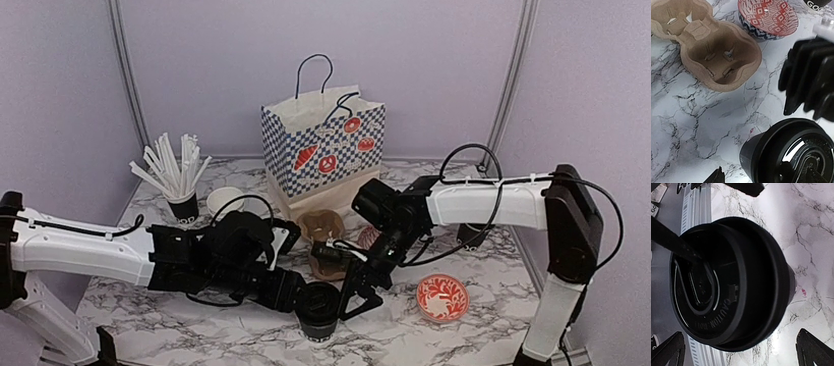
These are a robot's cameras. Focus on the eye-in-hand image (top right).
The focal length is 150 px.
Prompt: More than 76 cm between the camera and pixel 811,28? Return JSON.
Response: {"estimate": false}

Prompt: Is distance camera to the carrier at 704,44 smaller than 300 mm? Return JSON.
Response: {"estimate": true}

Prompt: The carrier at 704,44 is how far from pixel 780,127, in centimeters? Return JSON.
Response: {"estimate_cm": 16.7}

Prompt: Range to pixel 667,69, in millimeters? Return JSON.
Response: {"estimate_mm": 214}

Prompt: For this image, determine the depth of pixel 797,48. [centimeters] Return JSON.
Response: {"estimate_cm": 5.2}

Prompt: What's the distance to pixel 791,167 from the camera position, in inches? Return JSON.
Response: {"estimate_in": 3.7}

